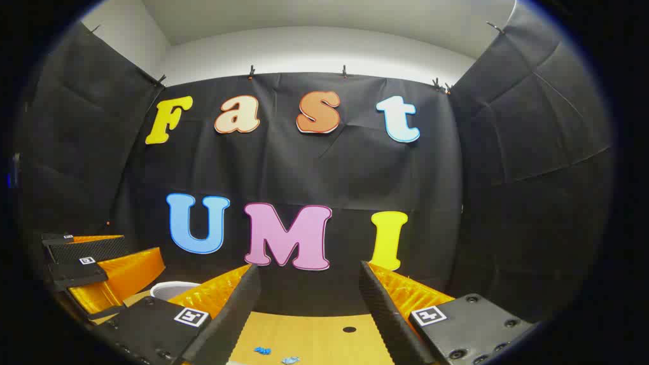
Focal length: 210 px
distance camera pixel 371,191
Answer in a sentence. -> From the look of it, pixel 371,191 is 0.867 m from the camera.
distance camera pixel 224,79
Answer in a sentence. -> From the look of it, pixel 224,79 is 1.128 m from the camera.
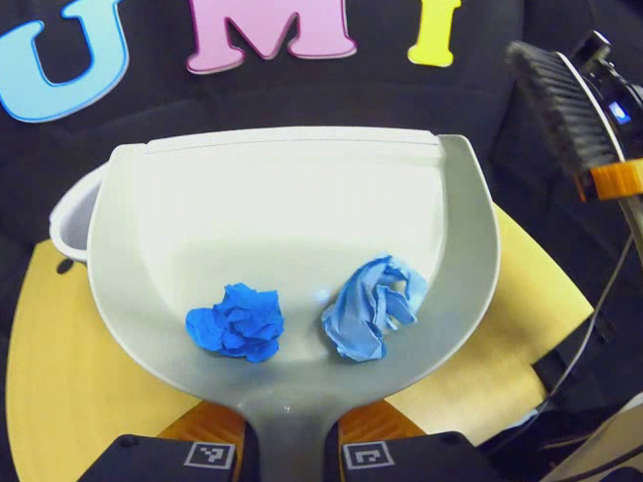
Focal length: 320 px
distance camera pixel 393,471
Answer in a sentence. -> From the look of it, pixel 393,471 is 0.058 m from the camera.
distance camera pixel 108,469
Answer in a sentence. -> From the look of it, pixel 108,469 is 0.046 m from the camera.
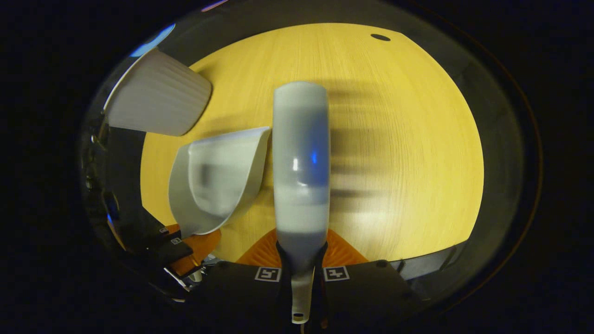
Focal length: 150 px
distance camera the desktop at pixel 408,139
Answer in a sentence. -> From the look of it, the desktop at pixel 408,139 is 0.158 m from the camera.
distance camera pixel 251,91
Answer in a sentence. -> From the look of it, pixel 251,91 is 0.227 m from the camera.
